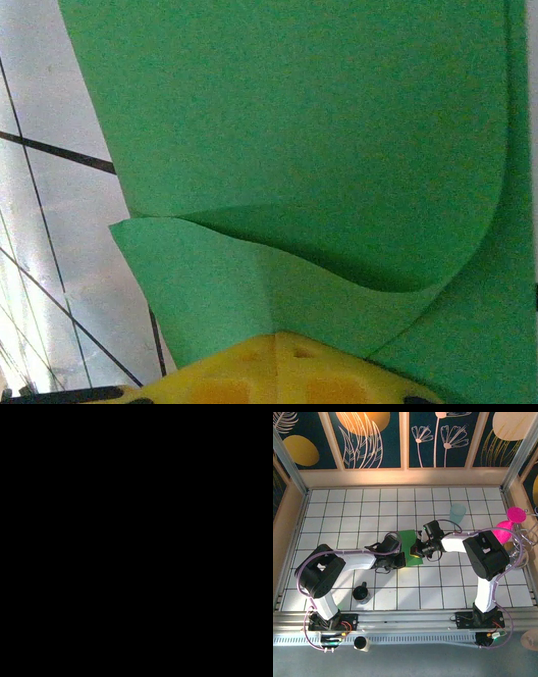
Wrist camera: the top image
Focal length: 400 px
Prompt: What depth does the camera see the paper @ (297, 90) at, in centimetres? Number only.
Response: 6.8

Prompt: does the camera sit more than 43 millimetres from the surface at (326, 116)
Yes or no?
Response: yes

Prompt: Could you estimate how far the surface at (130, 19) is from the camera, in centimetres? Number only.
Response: 9.6

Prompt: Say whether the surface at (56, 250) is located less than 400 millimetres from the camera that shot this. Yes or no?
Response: yes

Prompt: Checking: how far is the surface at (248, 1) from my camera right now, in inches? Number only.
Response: 2.8

